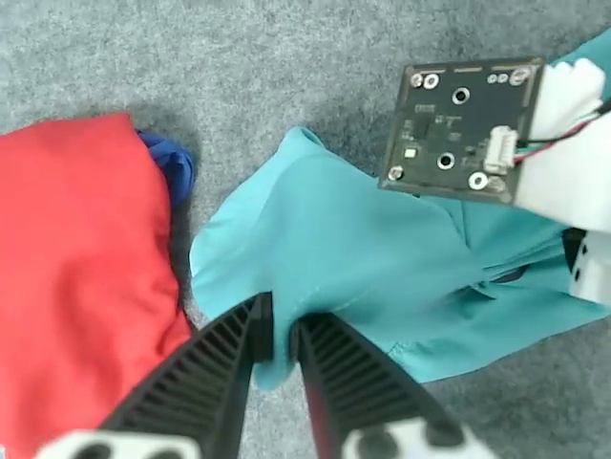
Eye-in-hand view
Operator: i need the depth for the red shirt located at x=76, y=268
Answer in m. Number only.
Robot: 0.220
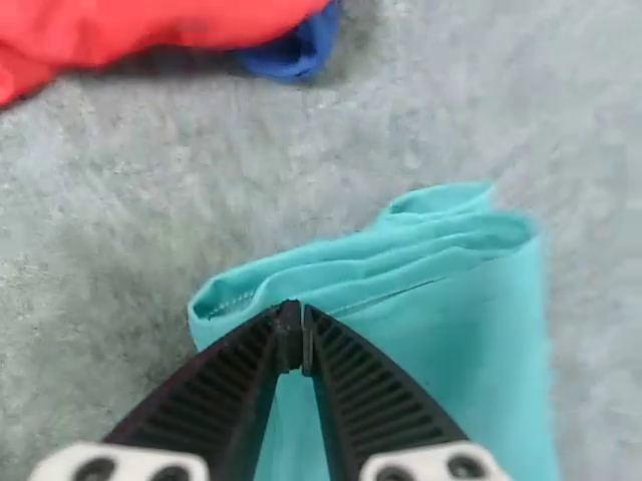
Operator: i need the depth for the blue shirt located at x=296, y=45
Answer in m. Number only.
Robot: 0.167
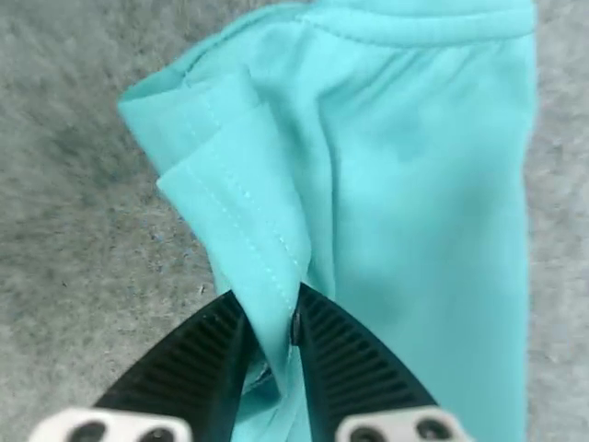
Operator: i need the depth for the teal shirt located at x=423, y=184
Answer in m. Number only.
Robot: 0.149
